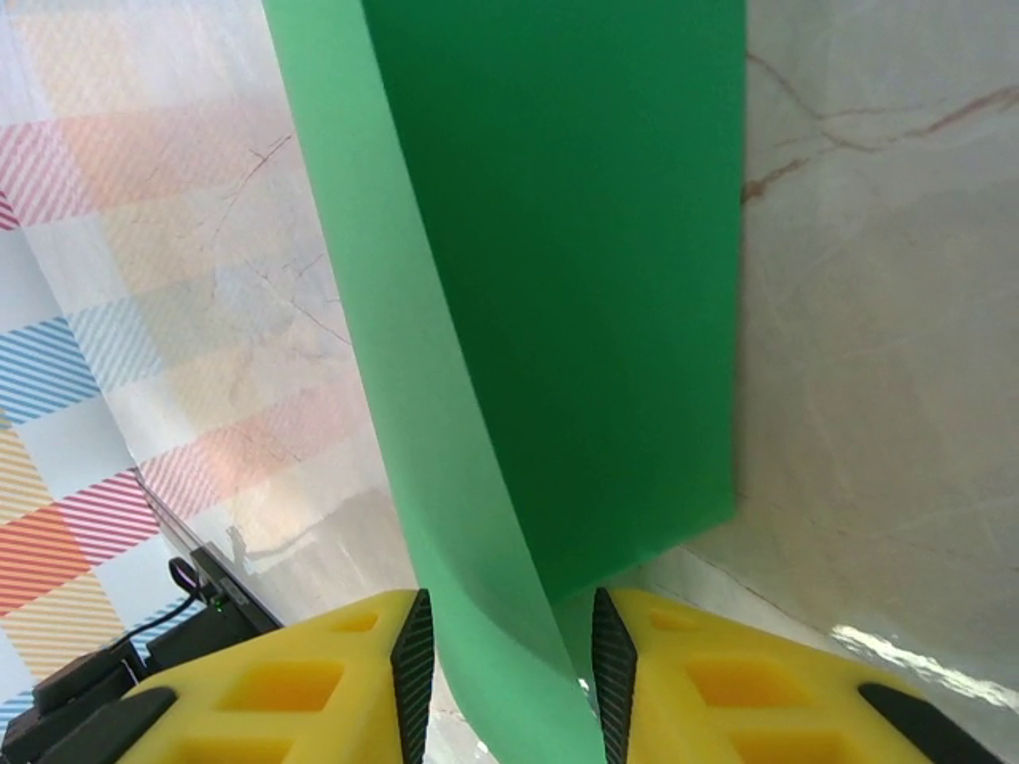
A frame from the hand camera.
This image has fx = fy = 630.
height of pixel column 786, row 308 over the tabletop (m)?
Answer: 0.000
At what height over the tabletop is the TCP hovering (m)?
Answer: 0.029
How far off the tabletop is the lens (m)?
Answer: 0.070
